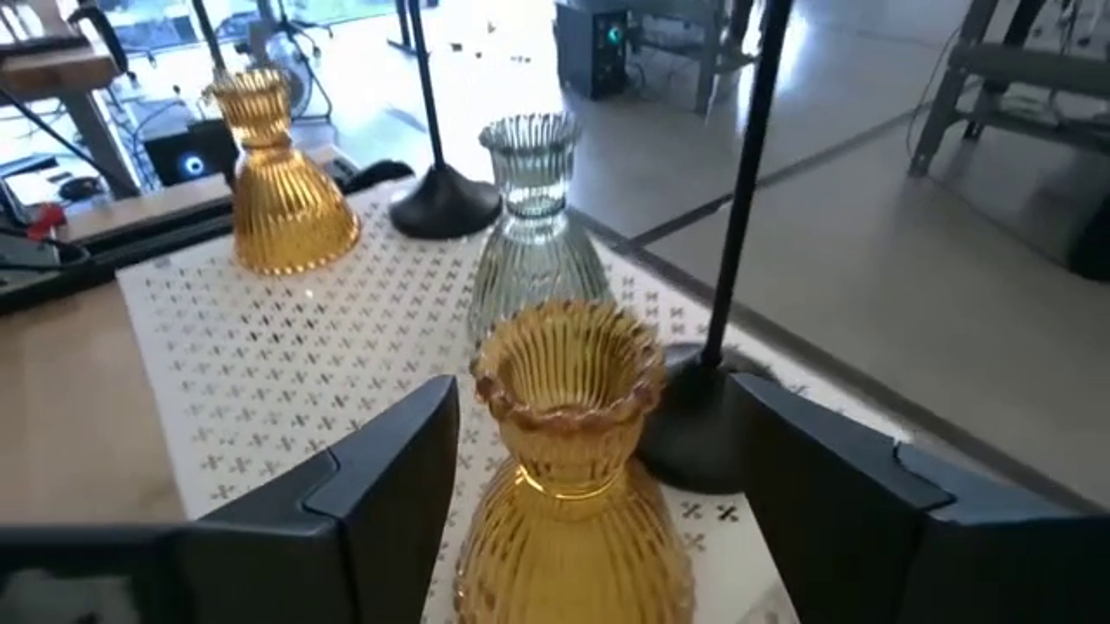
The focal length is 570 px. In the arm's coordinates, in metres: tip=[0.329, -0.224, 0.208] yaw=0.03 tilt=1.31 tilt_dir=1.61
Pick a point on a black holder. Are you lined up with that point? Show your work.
Black holder: at (696, 425)
Spot straight below the gripper: (610, 444)
Offset right in the image ≈ 0.032 m
Offset up in the image ≈ 0.053 m
Image right, in the arm's axes = (cos(yaw), sin(yaw)) = (cos(0.03), sin(0.03)) = (1.000, 0.030)
Image up, in the arm's axes = (-sin(yaw), cos(yaw)) = (-0.030, 1.000)
Move = offset right × image right + offset up × image up = 0.032 × (1.000, 0.030) + 0.053 × (-0.030, 1.000) = (0.030, 0.054) m
Goal = tip + move = (0.329, -0.224) + (0.030, 0.054) = (0.359, -0.170) m
Length of the move = √(0.030² + 0.054²) = 0.062 m
Lined up (within 0.02 m)? 0.062 ≥ 0.02, so no
